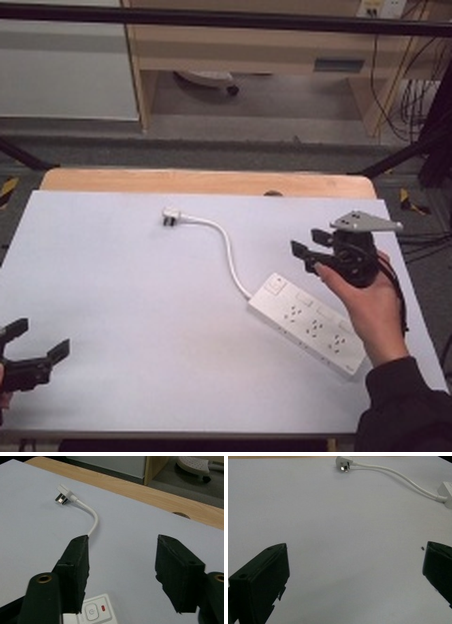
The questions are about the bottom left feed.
Q1. What is the distance between the plug at (63,494) and the spot at (204,497), measured point to point?
A1. approx 53.0 in

Q2. camera to the spot at (105,600) longer than camera to the plug at (63,494)? Answer yes or no.
A2. No.

Q3. Is the separation between the spot at (143,623) and the camera under 3.8 in? Answer yes or no.
A3. No.

Q4. Is the spot at (204,497) farther from the camera than the spot at (147,499)? Answer yes or no.
A4. Yes.

Q5. In this picture, how far from the camera is the spot at (9,500)?
A5. The spot at (9,500) sits about 15.6 in away.

Q6. Checking: how far is the spot at (214,569) from my camera right now?
A6. I'd estimate 10.3 in.

Q7. Report the point-to-point distance between the spot at (179,494) and the spot at (214,569).
A7. It's about 50.9 in.

